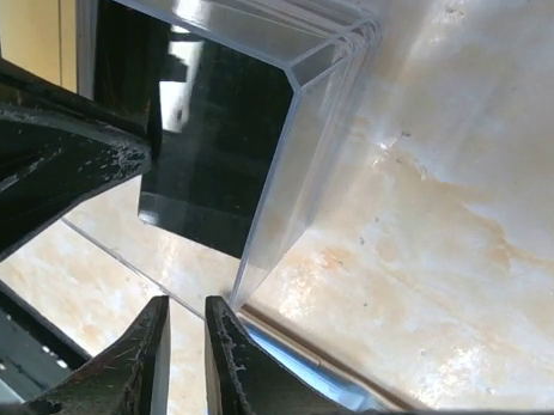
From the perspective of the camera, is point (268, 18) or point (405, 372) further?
point (405, 372)

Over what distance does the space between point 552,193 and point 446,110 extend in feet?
0.129

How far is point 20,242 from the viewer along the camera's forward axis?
5.82 inches

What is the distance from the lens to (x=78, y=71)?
7.79 inches

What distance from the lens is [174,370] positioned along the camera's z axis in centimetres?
31.6

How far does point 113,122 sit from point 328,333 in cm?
13.8

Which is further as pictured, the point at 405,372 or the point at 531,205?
the point at 405,372

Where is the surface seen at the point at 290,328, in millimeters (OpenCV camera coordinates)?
(5, 58, 248)

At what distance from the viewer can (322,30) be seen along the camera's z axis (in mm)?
164

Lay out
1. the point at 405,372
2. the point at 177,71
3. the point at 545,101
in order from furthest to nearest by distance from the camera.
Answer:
the point at 405,372 → the point at 177,71 → the point at 545,101

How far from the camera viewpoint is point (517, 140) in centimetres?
16.5

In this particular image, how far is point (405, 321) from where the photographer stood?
0.704ft

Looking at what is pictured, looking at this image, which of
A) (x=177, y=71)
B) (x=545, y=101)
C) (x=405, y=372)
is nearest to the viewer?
(x=545, y=101)

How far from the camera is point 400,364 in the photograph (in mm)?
226

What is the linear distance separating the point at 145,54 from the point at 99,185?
0.052 metres

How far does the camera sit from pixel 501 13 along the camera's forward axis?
0.152 meters

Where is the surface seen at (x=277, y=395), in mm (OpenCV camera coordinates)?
(0, 29, 78)

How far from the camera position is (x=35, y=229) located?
15.0 centimetres

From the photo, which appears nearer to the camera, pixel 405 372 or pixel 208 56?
pixel 208 56

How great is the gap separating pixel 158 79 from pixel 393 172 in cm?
8.9

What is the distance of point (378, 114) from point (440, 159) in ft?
0.082

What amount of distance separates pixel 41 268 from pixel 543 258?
30.0cm

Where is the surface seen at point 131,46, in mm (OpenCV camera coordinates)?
(-53, -58, 183)
